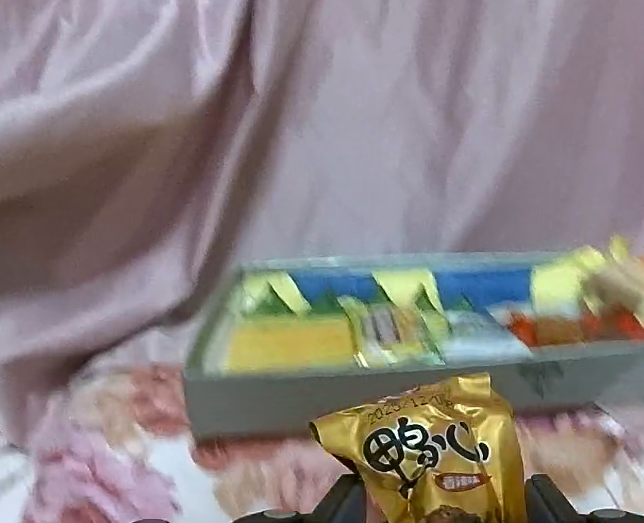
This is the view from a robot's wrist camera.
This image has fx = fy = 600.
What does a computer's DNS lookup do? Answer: Translates domain names into IP addresses
Find out if the gold snack packet seen at x=435, y=515 is farther than 0.3 m from the camera
Return a boolean. Answer: false
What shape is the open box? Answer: Long and rectangular
Find the depth of the surface at x=354, y=184. Measure in metres. Answer: roughly 0.565 m
Report the depth difference of the surface at x=274, y=92 with respect to the surface at x=202, y=441. Measure in metres. Answer: roughly 0.262 m
From the gold snack packet seen at x=435, y=515, how far is the surface at x=274, y=92? Measure in metres. Answer: roughly 0.495 m
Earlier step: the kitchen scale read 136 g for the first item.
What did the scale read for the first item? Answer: The scale read 136 g for the first item.
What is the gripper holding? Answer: A shiny packet with black writing
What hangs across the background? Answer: A pinkish-mauve curtain or cloth
